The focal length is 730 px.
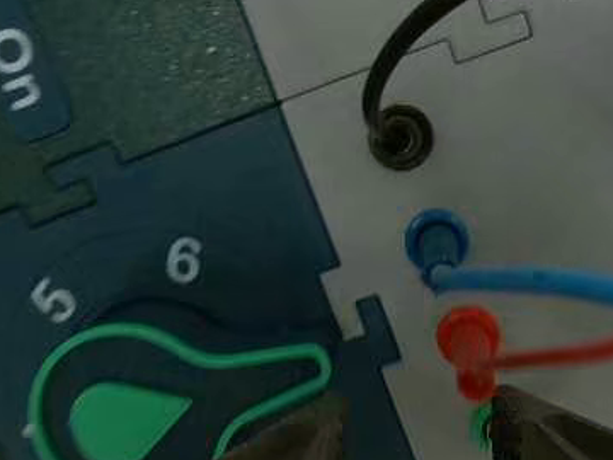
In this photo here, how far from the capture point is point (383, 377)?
0.552 ft

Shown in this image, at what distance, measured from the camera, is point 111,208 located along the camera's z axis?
0.170m

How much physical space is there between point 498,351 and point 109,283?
92 millimetres

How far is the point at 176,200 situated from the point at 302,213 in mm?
29

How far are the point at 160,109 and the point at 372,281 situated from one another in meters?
0.060

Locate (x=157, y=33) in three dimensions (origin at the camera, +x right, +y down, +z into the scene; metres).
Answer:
(-0.031, -0.042, 0.164)

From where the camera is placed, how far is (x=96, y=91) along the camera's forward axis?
0.167 meters

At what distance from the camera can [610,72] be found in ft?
0.498

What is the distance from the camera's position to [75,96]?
16.8cm

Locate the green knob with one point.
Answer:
[130, 414]

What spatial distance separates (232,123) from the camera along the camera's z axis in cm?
16.5

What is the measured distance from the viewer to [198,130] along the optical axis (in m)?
0.165

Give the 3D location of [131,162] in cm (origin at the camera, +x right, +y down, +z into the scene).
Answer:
(-3.9, -1.5, 16.8)

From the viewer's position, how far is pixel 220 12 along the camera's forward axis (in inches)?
6.35

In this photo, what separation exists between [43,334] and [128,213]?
37 millimetres
